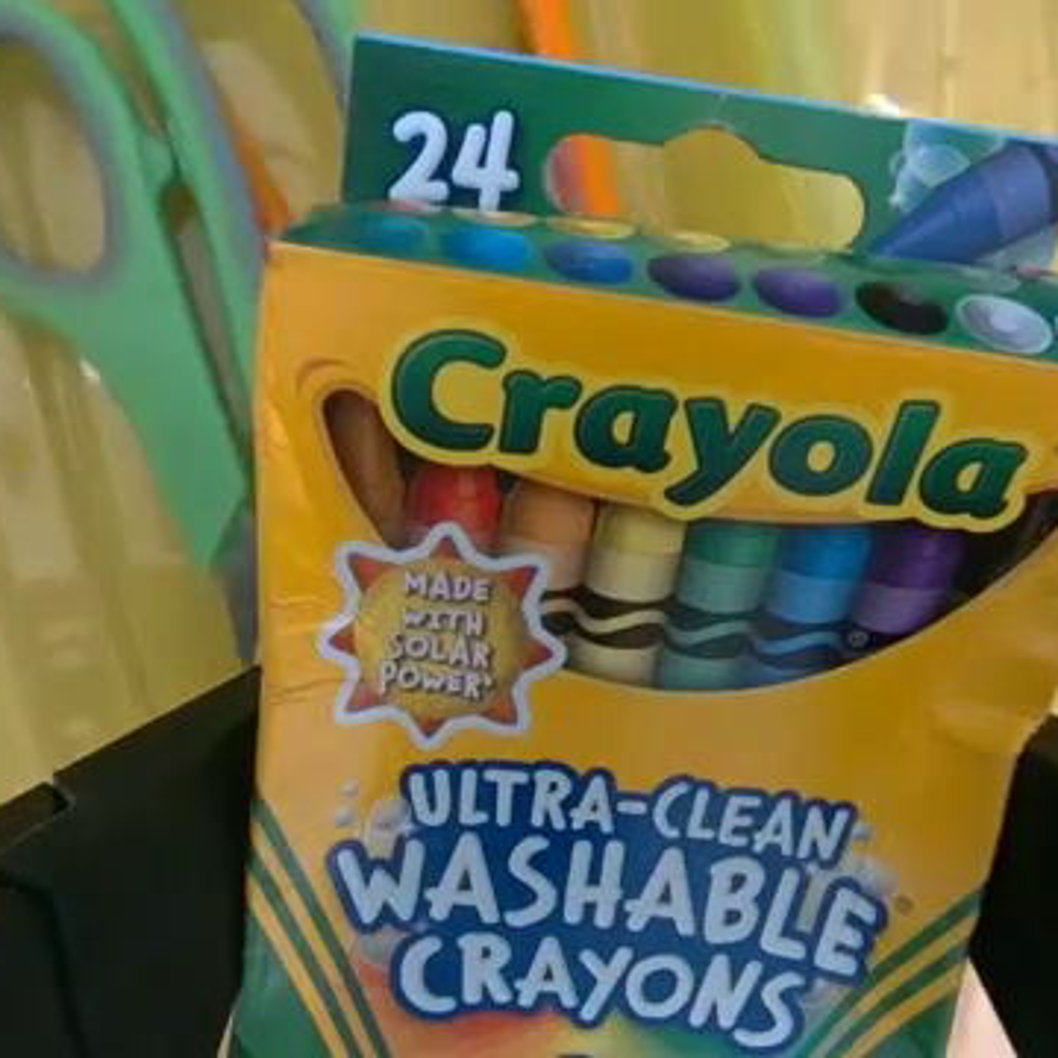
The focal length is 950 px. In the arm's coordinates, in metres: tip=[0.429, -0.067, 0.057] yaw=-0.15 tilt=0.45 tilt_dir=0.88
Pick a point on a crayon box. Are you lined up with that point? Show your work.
Crayon box: pixel (686, 677)
Going straight down, the gripper lands at: (609, 696)
Error right in the image ~ -0.005 m, after correcting for the viewing angle (in raw pixels, the point is right of the landing spot)
Error up in the image ~ 0.006 m
Image right, in the arm's axes = (cos(yaw), sin(yaw)) = (cos(-0.15), sin(-0.15)) = (0.989, -0.149)
Image up, in the arm's axes = (-sin(yaw), cos(yaw)) = (0.149, 0.989)
Move = error right * image right + error up * image up = -0.005 * (0.989, -0.149) + 0.006 * (0.149, 0.989) = (-0.004, 0.007) m
Goal = tip + move = (0.429, -0.067) + (-0.004, 0.007) = (0.425, -0.060) m
Length of the move = sqrt((-0.004)**2 + 0.007**2) = 0.008 m
Lined up (within 0.02 m)? 0.008 < 0.02, so yes
